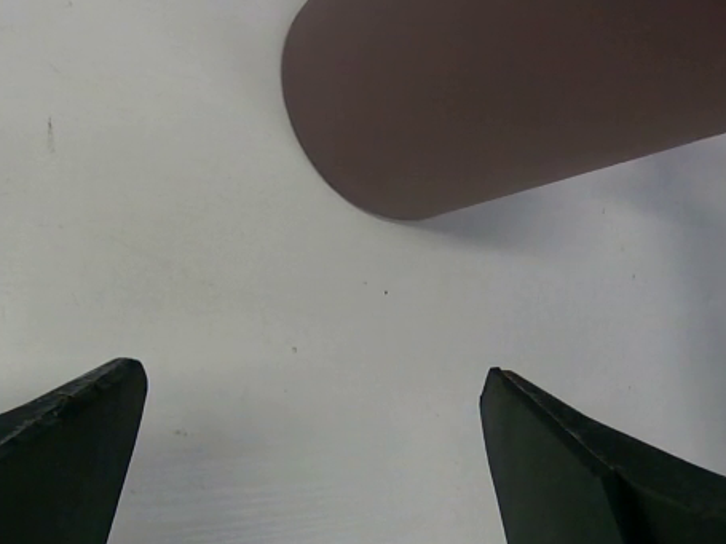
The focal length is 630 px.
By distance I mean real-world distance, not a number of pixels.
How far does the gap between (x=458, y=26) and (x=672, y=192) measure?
45.3cm

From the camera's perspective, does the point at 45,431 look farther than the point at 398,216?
No

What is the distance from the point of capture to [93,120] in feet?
0.979

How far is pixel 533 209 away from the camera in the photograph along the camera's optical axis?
0.487 meters

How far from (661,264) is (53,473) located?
1.928ft

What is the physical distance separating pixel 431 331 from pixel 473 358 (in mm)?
39

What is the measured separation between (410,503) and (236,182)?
211 mm

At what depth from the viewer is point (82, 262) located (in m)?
0.282

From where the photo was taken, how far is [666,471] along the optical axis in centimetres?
8.5

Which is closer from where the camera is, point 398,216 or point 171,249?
point 171,249

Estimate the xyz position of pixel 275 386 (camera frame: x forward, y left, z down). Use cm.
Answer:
(32.8, 4.7, 6.1)

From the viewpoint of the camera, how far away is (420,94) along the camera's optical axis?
0.286 m

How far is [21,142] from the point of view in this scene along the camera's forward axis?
0.276m

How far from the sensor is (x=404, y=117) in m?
0.300

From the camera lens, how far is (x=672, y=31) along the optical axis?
0.206m

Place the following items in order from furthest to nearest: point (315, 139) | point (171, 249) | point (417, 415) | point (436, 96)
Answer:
point (417, 415) > point (315, 139) > point (171, 249) > point (436, 96)

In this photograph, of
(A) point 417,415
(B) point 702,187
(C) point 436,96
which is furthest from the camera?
(B) point 702,187

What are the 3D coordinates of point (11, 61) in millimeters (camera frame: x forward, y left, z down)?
(281, 159, -95)

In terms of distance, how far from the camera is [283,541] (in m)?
0.313

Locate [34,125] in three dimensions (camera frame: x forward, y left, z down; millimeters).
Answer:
(281, 150, -67)

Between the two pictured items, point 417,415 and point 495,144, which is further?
point 417,415

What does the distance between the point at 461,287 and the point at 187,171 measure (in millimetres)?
198

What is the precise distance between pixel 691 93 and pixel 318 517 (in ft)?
0.849
